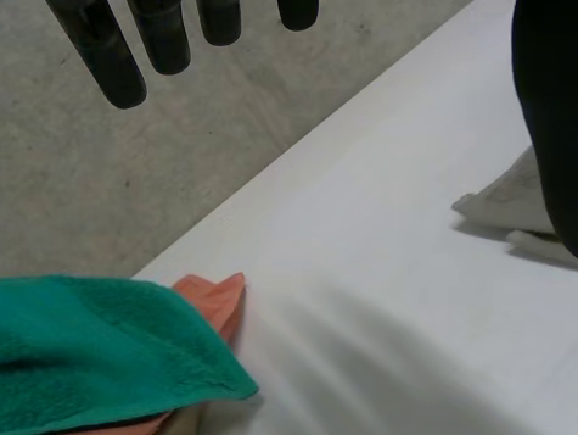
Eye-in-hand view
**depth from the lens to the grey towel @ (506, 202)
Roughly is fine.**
I'd say 27 centimeters.

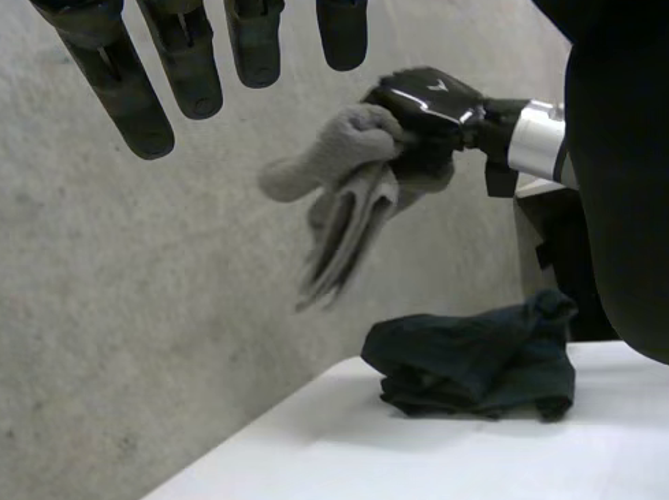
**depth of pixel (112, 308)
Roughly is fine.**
I'd say 71 centimeters.

